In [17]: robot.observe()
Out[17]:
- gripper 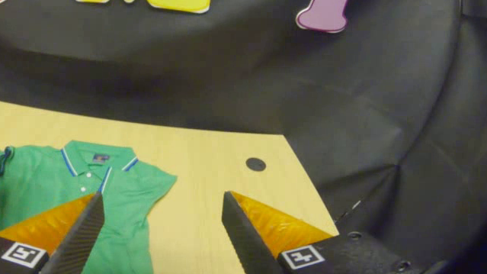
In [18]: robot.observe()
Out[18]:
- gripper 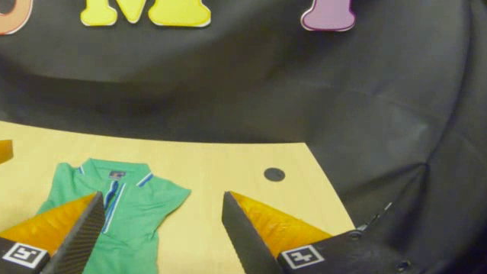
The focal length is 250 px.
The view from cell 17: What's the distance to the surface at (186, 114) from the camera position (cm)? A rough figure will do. 68 centimetres
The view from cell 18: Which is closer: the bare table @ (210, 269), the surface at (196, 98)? the bare table @ (210, 269)
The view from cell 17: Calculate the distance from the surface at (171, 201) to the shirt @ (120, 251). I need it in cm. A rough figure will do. 16 centimetres
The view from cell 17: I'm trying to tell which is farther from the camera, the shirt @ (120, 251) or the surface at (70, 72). the surface at (70, 72)
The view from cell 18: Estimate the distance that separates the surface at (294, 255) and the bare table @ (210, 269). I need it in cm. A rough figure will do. 35 centimetres
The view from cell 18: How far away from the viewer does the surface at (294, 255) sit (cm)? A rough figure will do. 9 centimetres
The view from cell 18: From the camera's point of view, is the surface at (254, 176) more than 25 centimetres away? yep
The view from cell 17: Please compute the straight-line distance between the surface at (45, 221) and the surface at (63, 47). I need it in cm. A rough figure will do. 59 centimetres
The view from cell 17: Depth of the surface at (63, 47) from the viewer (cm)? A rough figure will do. 45 centimetres
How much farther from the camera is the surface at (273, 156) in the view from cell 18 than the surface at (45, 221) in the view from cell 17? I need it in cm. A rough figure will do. 58 centimetres
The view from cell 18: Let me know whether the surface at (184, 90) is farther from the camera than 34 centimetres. yep
